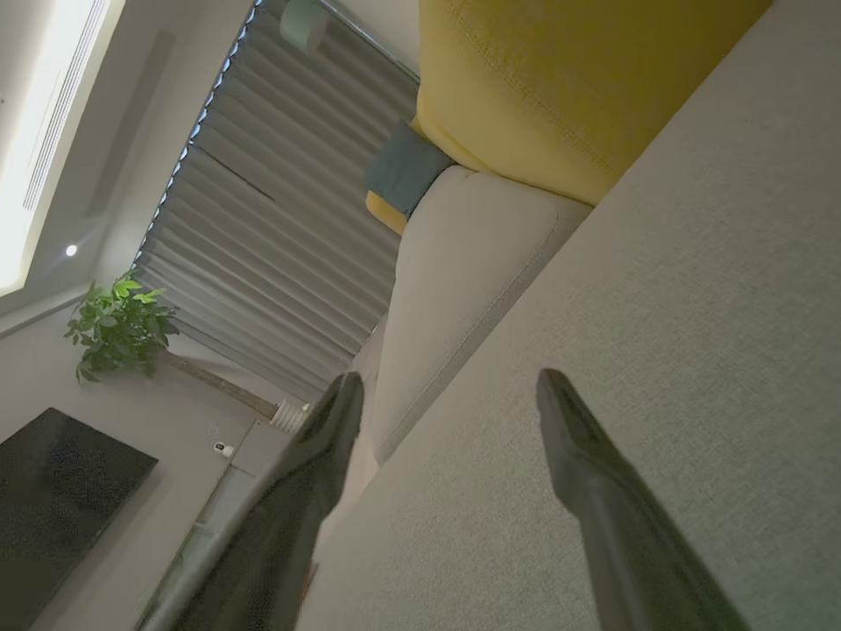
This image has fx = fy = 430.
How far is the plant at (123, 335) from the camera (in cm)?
322.0
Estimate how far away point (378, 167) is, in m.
2.721
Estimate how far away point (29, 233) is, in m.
2.775
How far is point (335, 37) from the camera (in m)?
3.197
